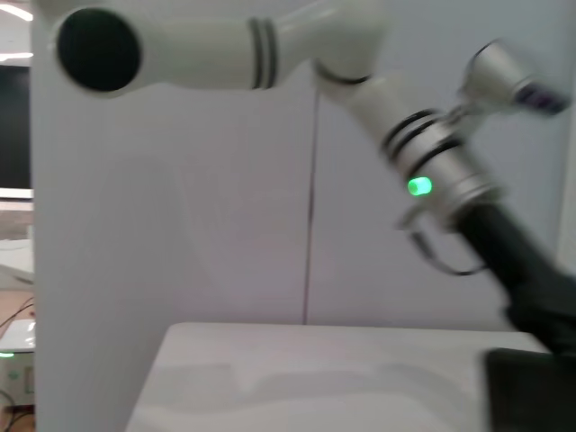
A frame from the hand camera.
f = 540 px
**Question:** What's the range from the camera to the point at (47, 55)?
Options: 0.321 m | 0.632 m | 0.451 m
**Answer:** 0.632 m

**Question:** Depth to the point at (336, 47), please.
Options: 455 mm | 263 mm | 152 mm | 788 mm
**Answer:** 455 mm

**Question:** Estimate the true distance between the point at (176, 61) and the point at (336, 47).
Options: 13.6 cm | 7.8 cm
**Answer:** 13.6 cm

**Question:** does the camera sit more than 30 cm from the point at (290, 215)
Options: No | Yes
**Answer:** Yes

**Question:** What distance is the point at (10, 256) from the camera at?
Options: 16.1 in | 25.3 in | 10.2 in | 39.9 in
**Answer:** 39.9 in

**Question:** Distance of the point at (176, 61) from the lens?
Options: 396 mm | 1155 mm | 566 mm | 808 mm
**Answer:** 396 mm

